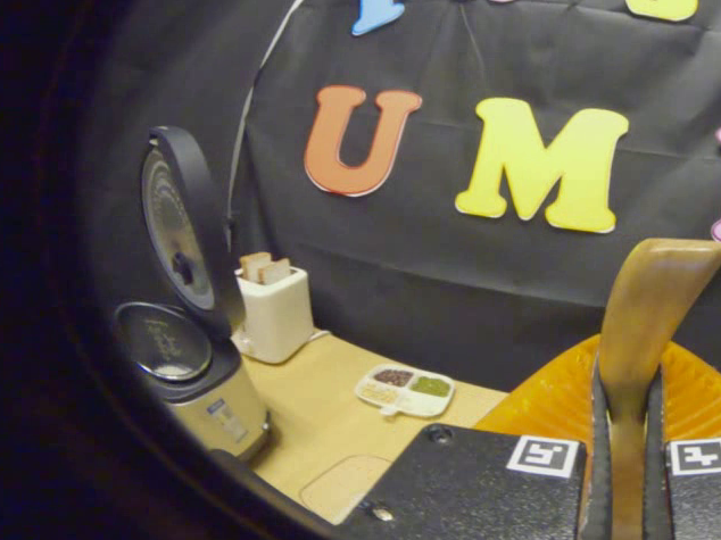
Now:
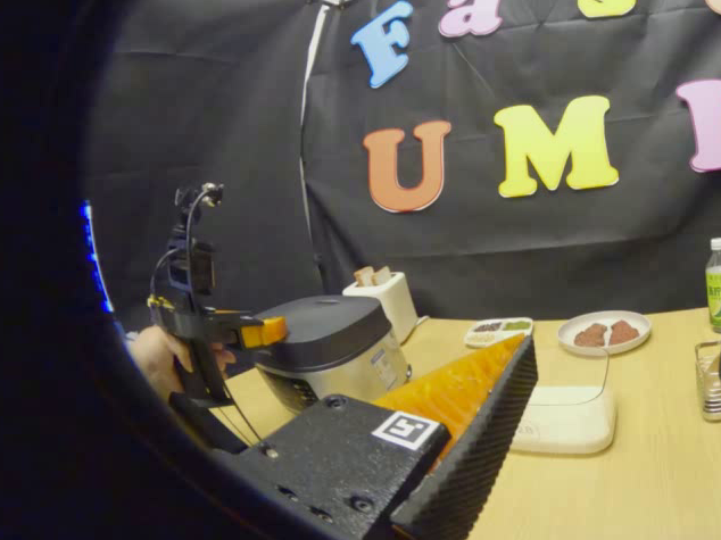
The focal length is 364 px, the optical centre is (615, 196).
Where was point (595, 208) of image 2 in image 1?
[573, 257]
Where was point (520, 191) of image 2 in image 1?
[482, 210]
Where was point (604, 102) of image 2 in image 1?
[622, 124]
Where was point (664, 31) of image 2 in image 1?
[720, 55]
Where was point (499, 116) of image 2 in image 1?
[484, 106]
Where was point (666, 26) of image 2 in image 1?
out of view
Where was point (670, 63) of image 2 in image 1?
[717, 96]
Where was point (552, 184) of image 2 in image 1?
[525, 212]
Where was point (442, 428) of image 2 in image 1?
on the gripper
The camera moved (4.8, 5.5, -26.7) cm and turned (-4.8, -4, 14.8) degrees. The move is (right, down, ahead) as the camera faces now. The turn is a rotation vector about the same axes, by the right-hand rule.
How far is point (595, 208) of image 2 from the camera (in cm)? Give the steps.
Same point in image 1: (573, 257)
Lens distortion: too large to triangulate
Depth ≈ 102.9 cm
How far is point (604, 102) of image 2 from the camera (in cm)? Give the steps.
Same point in image 1: (622, 124)
Lens distortion: too large to triangulate
Depth ≈ 104.8 cm
